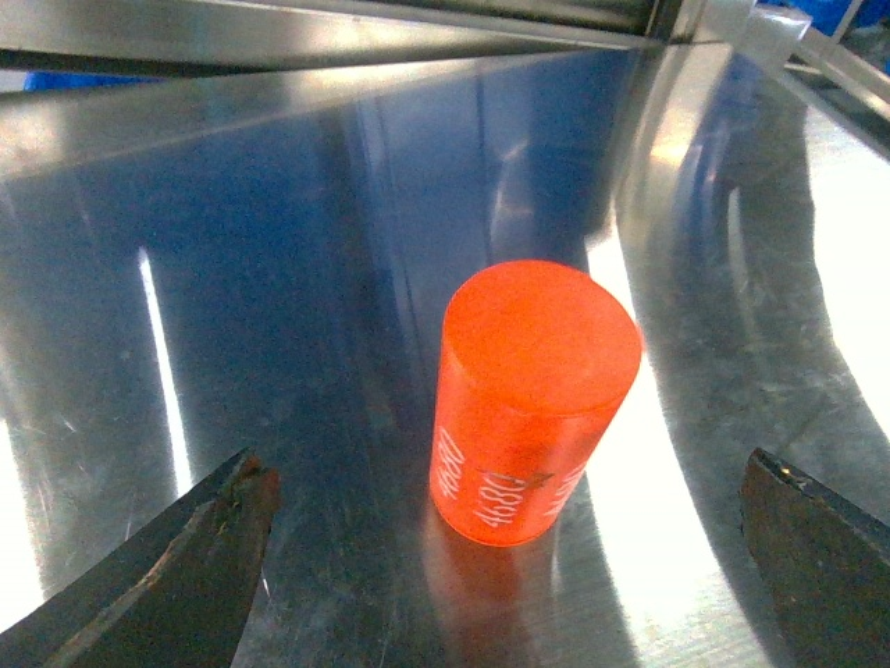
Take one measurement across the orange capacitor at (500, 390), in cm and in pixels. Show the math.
True size ≈ 4.2 cm
Opposite edges: (440, 357), (595, 444)
Apparent size = √((595 − 440)² + (444 − 357)²) = 178 px
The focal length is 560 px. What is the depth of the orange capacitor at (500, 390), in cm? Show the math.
Depth = focal length × true size ÷ apparent size = 560 × 4.2 ÷ 178 = 13.2 cm
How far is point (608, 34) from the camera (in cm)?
47.5
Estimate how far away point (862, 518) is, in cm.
7.9
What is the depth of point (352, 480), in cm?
19.5
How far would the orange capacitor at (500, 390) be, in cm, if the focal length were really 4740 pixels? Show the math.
Depth = focal length × true size ÷ apparent size = 4740 × 4.2 ÷ 178 = 111.8 cm
